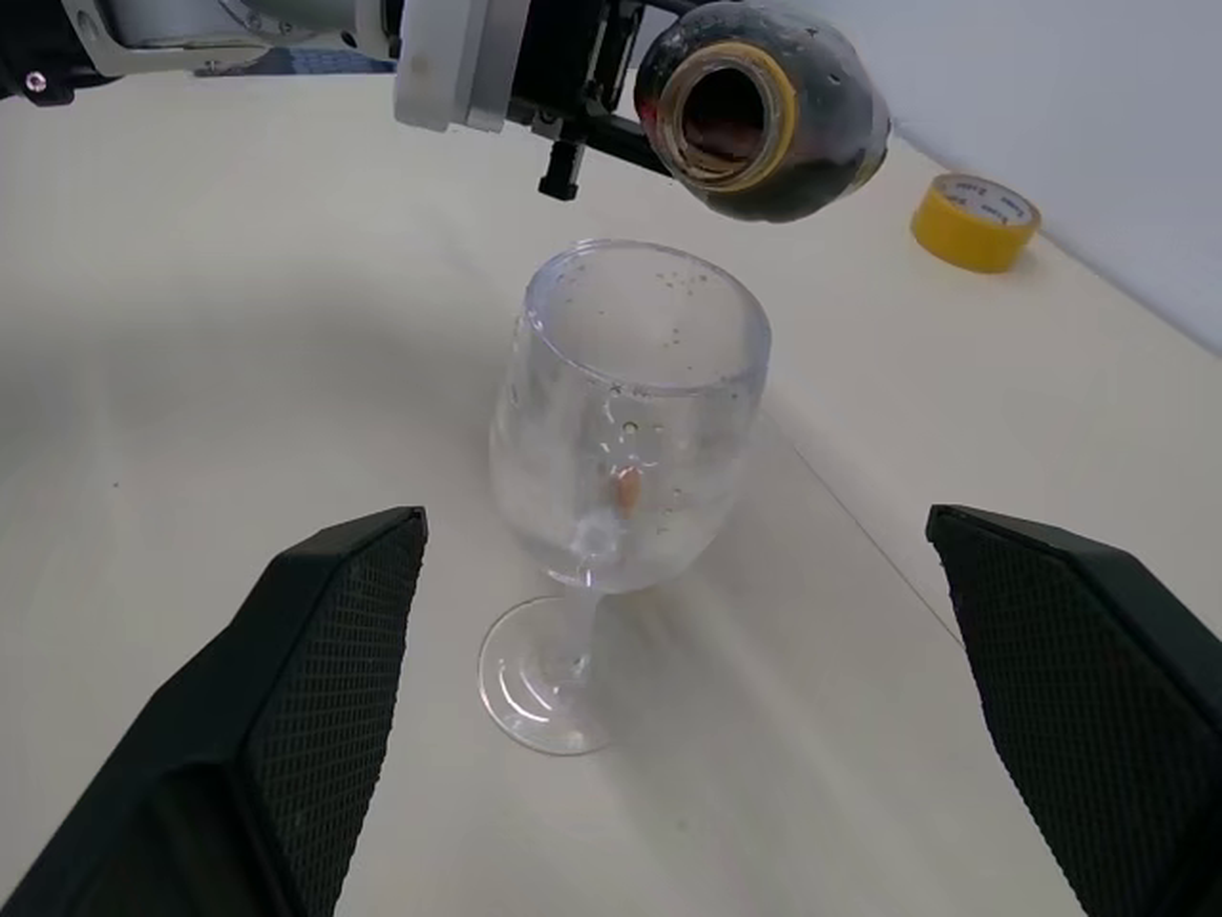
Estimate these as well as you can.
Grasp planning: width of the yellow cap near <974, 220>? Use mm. approx. 79 millimeters
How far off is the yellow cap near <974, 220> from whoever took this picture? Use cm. approx. 55.8 centimeters
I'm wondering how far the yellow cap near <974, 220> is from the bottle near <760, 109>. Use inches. approx. 18.6 inches
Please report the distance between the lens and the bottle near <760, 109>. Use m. approx. 0.166 meters
